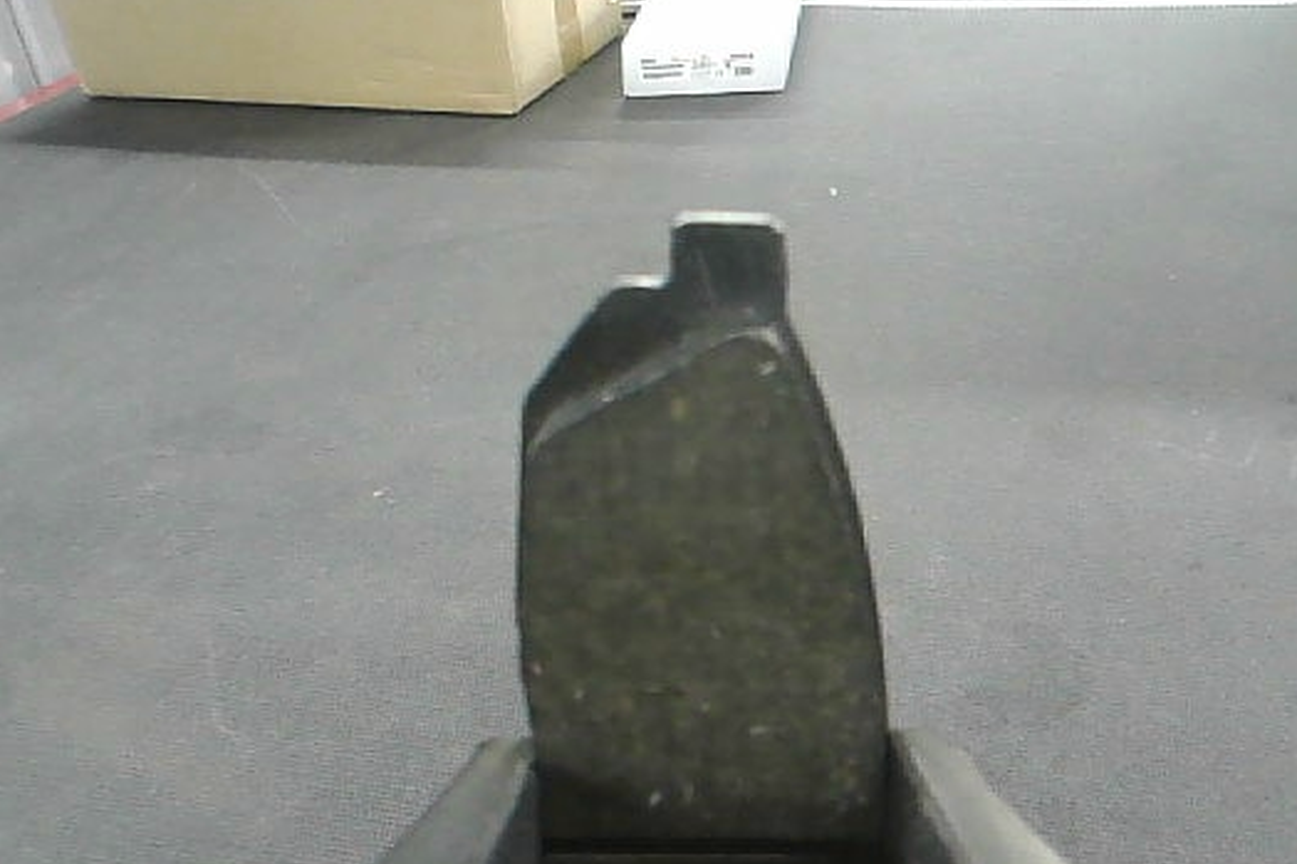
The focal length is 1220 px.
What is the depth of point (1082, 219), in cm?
80.3
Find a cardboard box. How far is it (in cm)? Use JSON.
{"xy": [389, 38], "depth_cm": 104.3}
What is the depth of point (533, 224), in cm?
86.6
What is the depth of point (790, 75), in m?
1.09
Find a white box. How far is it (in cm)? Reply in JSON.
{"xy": [714, 25], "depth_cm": 106.4}
